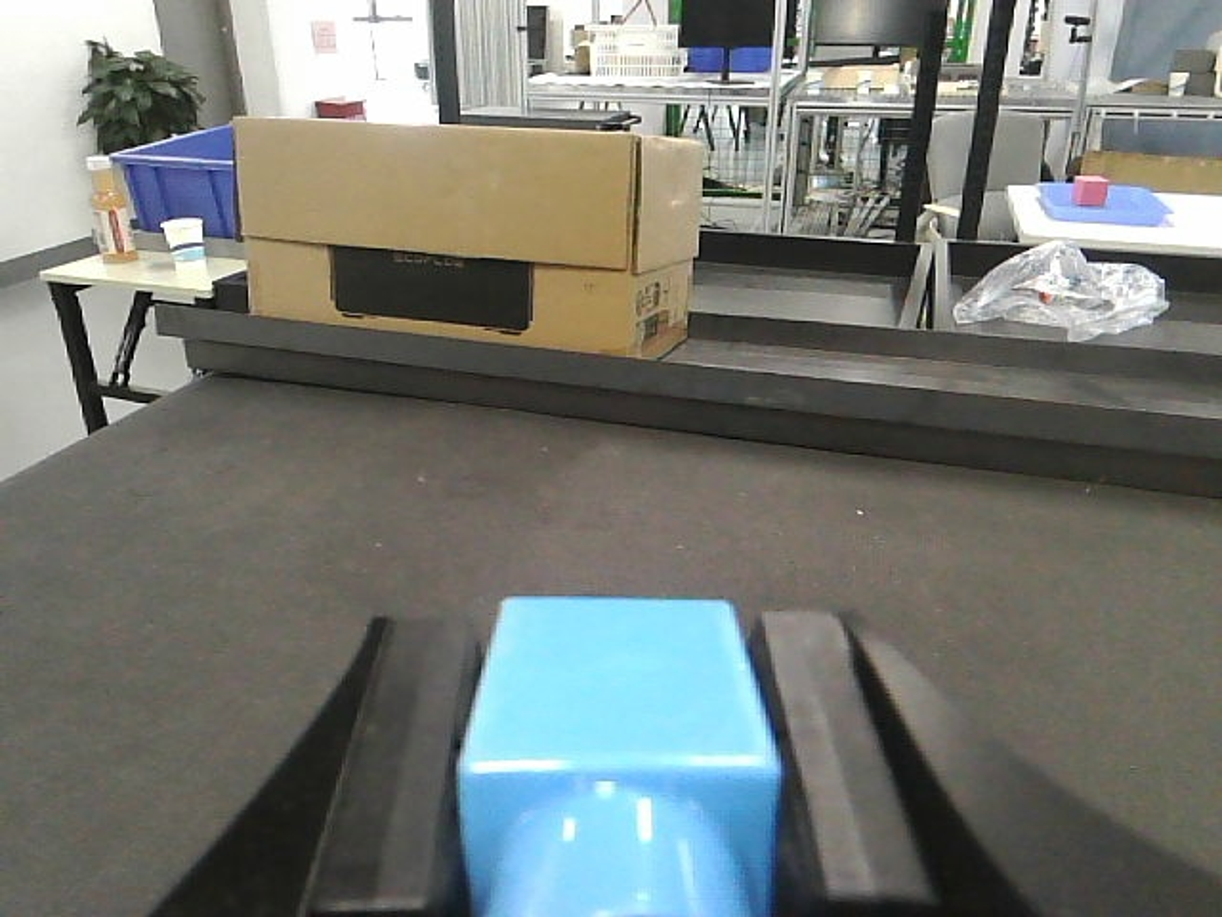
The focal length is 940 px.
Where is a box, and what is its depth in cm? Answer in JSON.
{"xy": [461, 191], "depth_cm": 96.8}
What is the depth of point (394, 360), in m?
1.03
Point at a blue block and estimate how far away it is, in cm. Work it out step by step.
Pixel: (615, 700)
Endpoints: (459, 756), (781, 756)
Size in pixels = 781 - 459 = 322 px
Actual size ~ 2.9 cm
Depth = focal length * actual size / size in pixels = 940 * 2.9 / 322 = 8.5 cm
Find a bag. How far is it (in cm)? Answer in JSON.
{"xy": [1062, 289], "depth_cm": 146.8}
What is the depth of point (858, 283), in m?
1.62
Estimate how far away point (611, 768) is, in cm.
8.5
